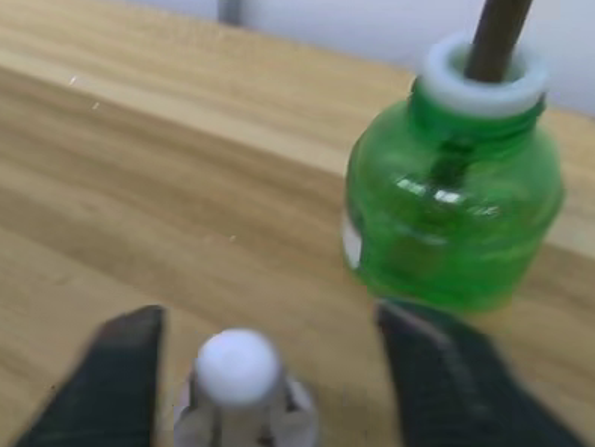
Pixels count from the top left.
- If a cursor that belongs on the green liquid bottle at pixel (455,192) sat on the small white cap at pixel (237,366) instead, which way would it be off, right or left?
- left
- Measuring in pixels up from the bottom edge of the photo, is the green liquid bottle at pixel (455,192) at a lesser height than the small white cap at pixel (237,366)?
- no
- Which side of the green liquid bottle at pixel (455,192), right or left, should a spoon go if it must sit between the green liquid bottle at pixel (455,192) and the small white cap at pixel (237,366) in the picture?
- left
